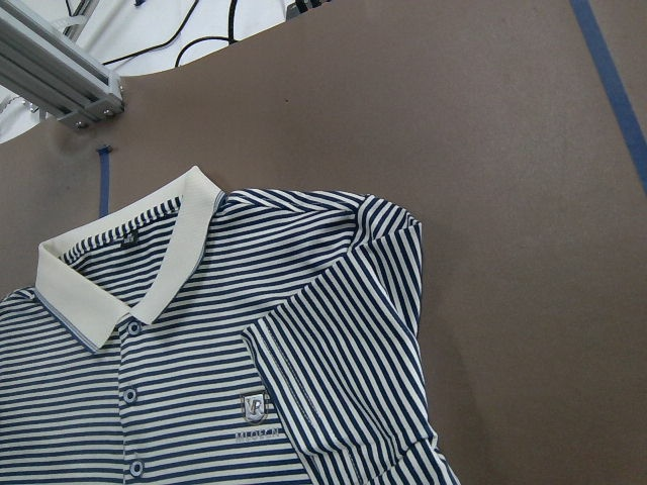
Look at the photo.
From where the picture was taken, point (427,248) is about 30.4 cm away.
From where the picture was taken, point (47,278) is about 39.3 cm away.
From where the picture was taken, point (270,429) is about 30.6 cm away.
